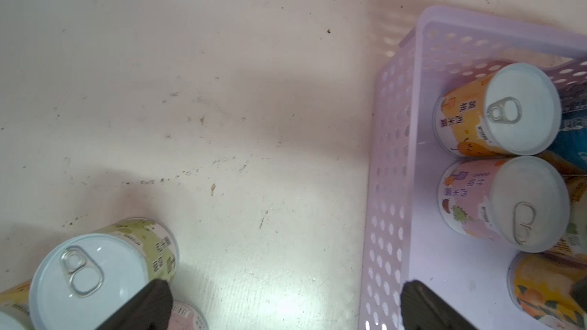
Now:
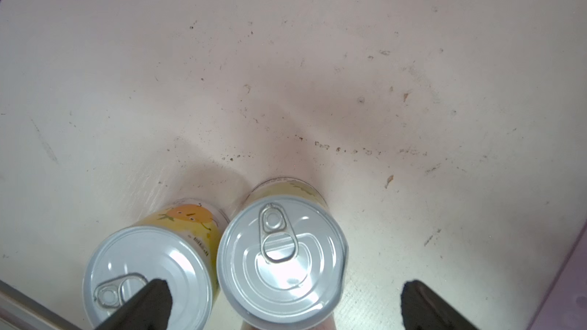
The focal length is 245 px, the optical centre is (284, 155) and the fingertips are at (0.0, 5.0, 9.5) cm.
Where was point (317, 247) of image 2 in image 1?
[118, 267]
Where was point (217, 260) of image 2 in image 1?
[31, 314]
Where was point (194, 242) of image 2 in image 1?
[11, 308]
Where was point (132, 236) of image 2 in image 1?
out of view
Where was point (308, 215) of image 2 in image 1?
[103, 245]
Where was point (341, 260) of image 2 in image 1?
[146, 270]
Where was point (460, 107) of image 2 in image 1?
[247, 114]
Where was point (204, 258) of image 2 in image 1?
[23, 318]
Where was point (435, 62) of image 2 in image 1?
[216, 88]
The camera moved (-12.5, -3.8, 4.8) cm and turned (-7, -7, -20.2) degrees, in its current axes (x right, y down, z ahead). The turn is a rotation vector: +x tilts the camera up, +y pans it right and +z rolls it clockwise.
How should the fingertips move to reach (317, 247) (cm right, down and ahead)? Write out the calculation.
Same point in image 1: (118, 267)
Lens distortion: small
With the camera's turn undone = (118, 267) rotated by (7, 7, 20.2) degrees = (142, 175)
Shift in x = 142 - 317 = -175 px
Pixels from centre = 142 - 284 = -142 px
Depth = (focal length * move right - pixels from centre * move ahead) / shift = (245 * (-12.5) - (-142) * 4.8) / (-175) = (-3062.5 - (-681.6)) / (-175) = -2380.9 / (-175) = 13.6 cm
Right of the camera ~ 1.8 cm
Down from the camera ~ 4.7 cm
From the fingertips = (right, down, depth) - fingertips = (1.8, 4.7, 13.6) - (0.0, 5.0, 9.5) = (1.8, -0.3, 4.1) cm
Is that point where the fingertips would close? no
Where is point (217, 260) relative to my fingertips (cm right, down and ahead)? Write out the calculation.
Same point in image 1: (31, 314)
Lens distortion: small
With the camera's turn undone = (31, 314) rotated by (7, 7, 20.2) degrees = (68, 185)
Shift in x = 68 - 217 = -149 px
Pixels from centre = 68 - 284 = -216 px
Depth = (focal length * move right - pixels from centre * move ahead) / shift = (245 * (-12.5) - (-216) * 4.8) / (-149) = (-3062.5 - (-1036.8)) / (-149) = -2025.7 / (-149) = 13.6 cm
Right of the camera ~ -3.7 cm
Down from the camera ~ 5.5 cm
From the fingertips = (right, down, depth) - fingertips = (-3.7, 5.5, 13.6) - (0.0, 5.0, 9.5) = (-3.7, 0.5, 4.1) cm
Is that point where the fingertips would close? no
